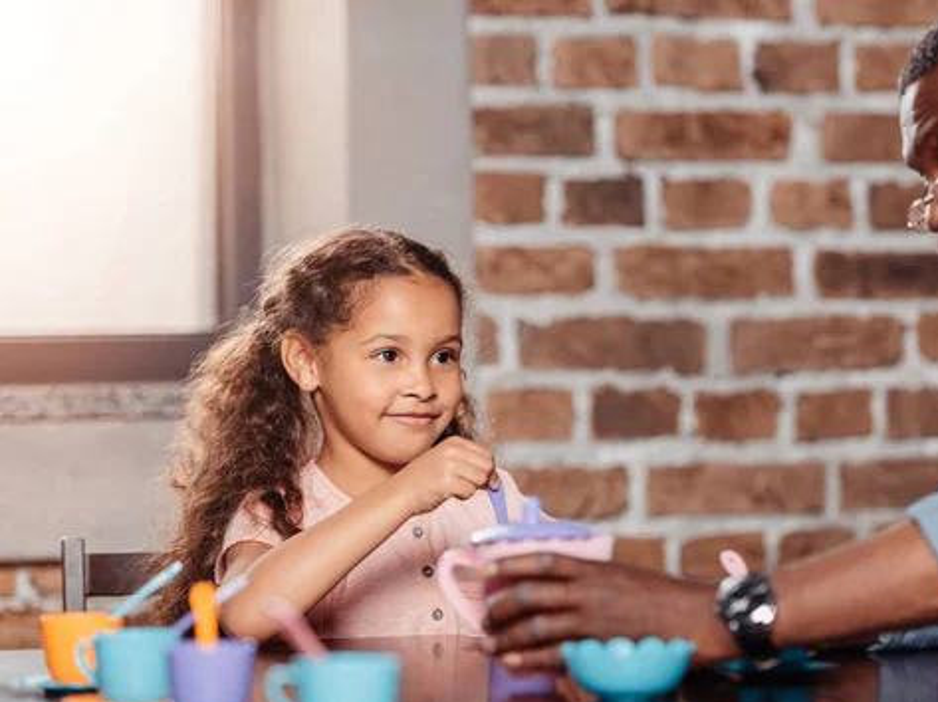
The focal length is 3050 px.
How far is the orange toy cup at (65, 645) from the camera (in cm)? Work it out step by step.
Edge pixels: (39, 625), (122, 625)
True span ~ 8.2 cm
Span in pixels = 122 - 39 = 83 px
Depth = focal length * true span / span in pixels = 3050 * 8.2 / 83 = 301.3 cm
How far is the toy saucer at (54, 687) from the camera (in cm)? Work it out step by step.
Edge pixels: (9, 679), (90, 693)
True span ~ 8.1 cm
Span in pixels = sqrt((90 - 9)**2 + (693 - 679)**2) = 82 px
Depth = focal length * true span / span in pixels = 3050 * 8.1 / 82 = 301.3 cm
